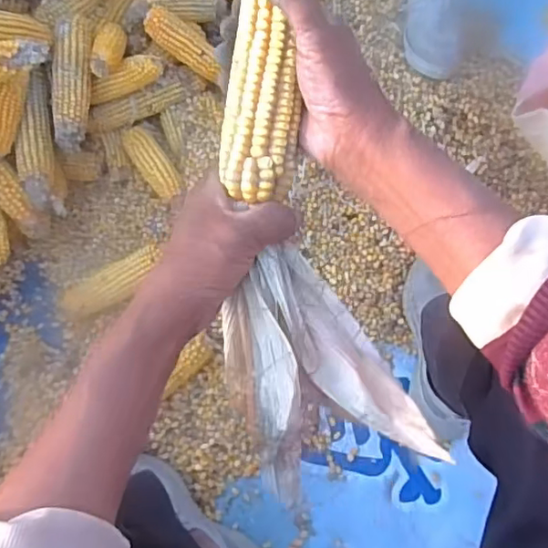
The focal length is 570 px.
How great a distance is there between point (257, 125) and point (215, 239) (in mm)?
72

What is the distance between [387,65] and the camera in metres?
0.801

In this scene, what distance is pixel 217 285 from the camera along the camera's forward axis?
326 millimetres

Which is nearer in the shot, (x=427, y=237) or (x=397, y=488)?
(x=427, y=237)

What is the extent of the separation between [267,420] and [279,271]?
8.5cm

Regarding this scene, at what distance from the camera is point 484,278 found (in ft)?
0.972

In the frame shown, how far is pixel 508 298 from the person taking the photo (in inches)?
11.41

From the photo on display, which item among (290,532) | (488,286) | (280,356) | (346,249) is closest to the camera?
(488,286)

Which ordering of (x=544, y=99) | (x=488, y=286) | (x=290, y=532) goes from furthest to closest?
(x=290, y=532), (x=544, y=99), (x=488, y=286)

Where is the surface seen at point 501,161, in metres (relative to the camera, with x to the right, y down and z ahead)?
(0.313, -0.154, 0.766)

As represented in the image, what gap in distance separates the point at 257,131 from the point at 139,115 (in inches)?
21.80

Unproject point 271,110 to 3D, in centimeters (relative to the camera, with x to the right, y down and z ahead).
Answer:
(-0.1, -9.7, 33.2)

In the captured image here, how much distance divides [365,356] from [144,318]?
13.5cm

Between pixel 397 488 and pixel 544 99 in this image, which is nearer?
pixel 544 99

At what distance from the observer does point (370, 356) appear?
356 millimetres

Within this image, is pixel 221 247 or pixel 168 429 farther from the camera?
pixel 168 429

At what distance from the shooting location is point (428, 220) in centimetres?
31.2

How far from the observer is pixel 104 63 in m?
0.729

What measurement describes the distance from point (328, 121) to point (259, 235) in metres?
0.076

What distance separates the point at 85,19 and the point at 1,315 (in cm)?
43.5

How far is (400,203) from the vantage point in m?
0.320

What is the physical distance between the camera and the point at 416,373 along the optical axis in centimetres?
76.0

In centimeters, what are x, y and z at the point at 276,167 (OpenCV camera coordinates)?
(0.2, -6.4, 33.8)
